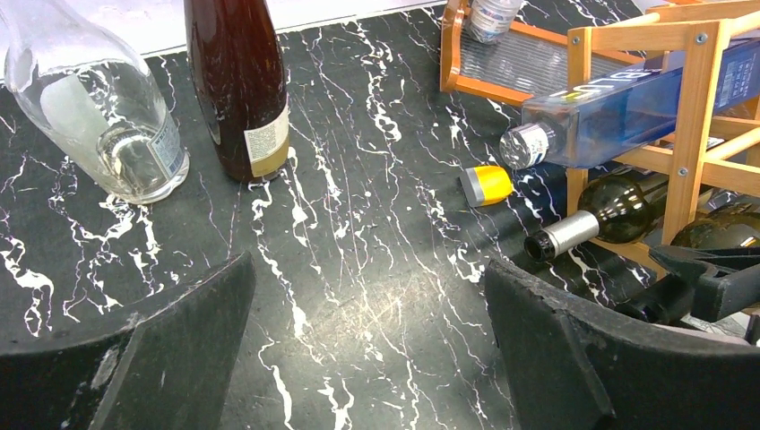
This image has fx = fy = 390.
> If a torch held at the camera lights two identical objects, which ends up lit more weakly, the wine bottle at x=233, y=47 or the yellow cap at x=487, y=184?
The yellow cap.
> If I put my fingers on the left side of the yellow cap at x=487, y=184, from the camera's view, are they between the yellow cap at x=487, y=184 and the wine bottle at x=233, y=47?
Yes.
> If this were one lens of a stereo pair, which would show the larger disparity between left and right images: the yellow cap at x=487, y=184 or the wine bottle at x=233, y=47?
The wine bottle.
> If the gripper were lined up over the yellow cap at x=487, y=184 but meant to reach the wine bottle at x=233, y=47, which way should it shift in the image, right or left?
Left.
